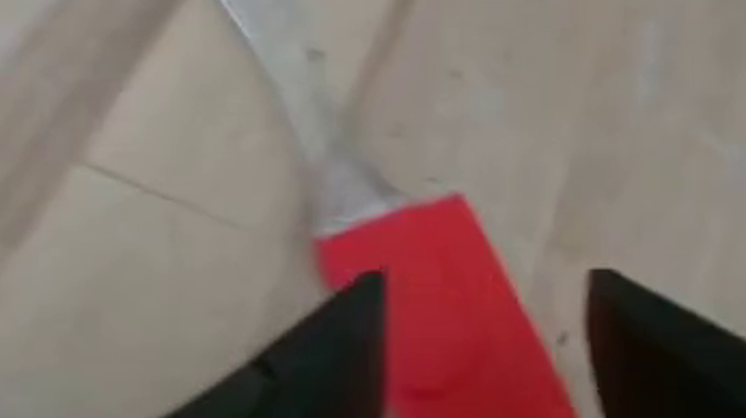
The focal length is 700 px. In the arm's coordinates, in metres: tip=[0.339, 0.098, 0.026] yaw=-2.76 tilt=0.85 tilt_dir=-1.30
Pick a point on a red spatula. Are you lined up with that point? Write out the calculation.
Red spatula: at (479, 397)
Going straight down, the gripper lands at: (458, 335)
Offset right in the image ≈ 0.004 m
Offset up in the image ≈ -0.011 m
Image right, in the arm's axes = (cos(yaw), sin(yaw)) = (cos(-2.76), sin(-2.76)) = (-0.928, -0.372)
Image up, in the arm's axes = (-sin(yaw), cos(yaw)) = (0.372, -0.928)
Move = offset right · image right + offset up · image up = 0.004 · (-0.928, -0.372) + (-0.011) · (0.372, -0.928) = (-0.008, 0.009) m
Goal = tip + move = (0.339, 0.098) + (-0.008, 0.009) = (0.331, 0.107) m
Length of the move = √((-0.008)² + 0.009²) = 0.012 m
Lined up (within 0.02 m)? 0.012 < 0.02, so yes
